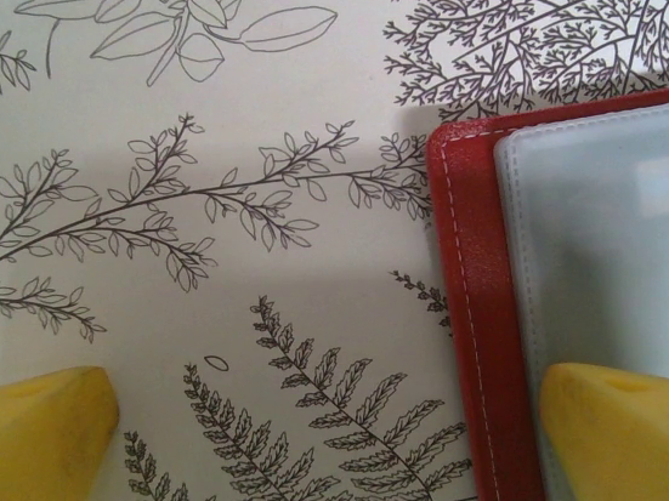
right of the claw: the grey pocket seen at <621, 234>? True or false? true
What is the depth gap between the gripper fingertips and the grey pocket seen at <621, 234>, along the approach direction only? roughly 1.1 centimeters
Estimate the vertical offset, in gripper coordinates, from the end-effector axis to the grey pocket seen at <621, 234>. 2.8 centimeters up
